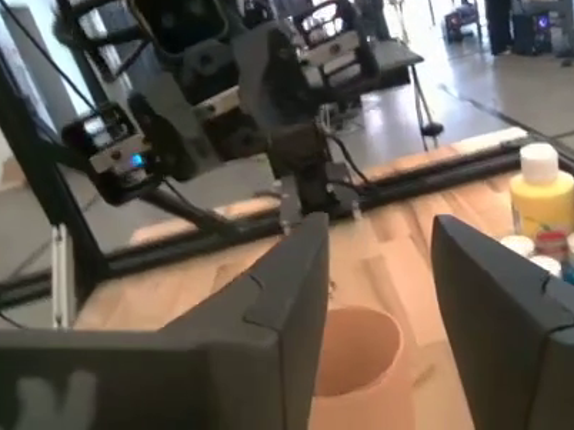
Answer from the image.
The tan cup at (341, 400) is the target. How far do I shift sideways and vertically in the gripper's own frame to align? Left by 0.4 in, down by 5.3 in
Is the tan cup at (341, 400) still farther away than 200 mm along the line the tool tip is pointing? No
